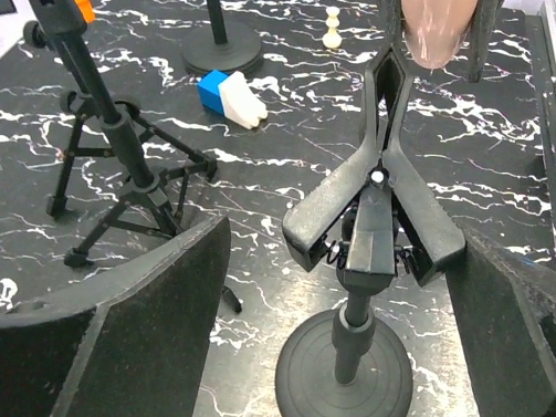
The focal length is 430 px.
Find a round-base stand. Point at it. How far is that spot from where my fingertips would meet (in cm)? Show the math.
Where the fingertips would meet: at (334, 228), depth ≈ 14.9 cm
Round-base stand: at (317, 406), depth ≈ 33.5 cm
Forward = object depth − fingertip depth = 33.5 − 14.9 = 18.6 cm
Right of the fingertips ≈ -1.5 cm
Down from the fingertips ≈ 16.2 cm
Straight-line distance = √(forward² + right² + down²) = √(18.6² + (-1.5)² + 16.2²) = 24.7 cm
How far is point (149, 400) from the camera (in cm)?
8.5
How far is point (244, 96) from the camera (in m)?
0.496
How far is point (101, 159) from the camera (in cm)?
47.0
